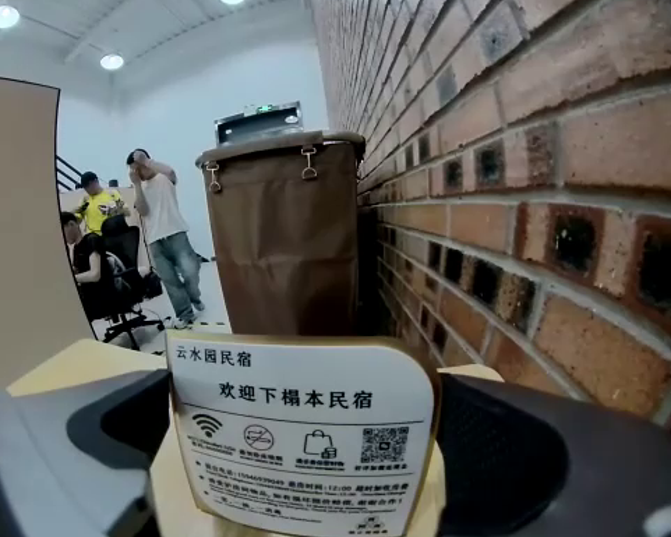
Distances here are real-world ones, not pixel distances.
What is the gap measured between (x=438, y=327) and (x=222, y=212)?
51.0 cm

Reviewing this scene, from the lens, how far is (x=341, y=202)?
1.460 ft

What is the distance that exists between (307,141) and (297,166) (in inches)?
2.21

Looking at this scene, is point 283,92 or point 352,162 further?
point 283,92

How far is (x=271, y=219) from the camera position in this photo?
441 mm

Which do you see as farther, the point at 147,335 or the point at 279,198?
the point at 147,335

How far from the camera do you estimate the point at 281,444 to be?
6.7 cm

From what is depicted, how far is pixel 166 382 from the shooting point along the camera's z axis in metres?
0.07

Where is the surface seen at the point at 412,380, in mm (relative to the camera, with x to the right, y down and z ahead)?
(28, 39, 69)

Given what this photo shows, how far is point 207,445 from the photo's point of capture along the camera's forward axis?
2.66 inches

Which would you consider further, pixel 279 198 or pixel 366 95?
pixel 366 95

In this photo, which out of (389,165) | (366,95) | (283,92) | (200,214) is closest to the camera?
(389,165)

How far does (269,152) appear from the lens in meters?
0.41

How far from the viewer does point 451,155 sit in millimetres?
254

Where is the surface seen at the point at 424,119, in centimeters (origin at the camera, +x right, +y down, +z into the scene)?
(15.4, -24.2, 30.0)

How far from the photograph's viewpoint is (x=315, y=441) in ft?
0.22

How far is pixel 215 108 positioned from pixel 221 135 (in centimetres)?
64.5

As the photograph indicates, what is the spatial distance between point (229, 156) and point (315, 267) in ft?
1.04

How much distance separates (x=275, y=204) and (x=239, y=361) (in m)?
0.41

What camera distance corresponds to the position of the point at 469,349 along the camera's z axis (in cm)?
24.1

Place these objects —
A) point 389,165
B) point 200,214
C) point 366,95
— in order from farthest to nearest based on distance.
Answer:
point 200,214
point 366,95
point 389,165

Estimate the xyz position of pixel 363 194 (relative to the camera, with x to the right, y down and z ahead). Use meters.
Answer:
(0.134, -0.340, 0.952)

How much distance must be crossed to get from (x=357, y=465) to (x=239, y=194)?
495 mm
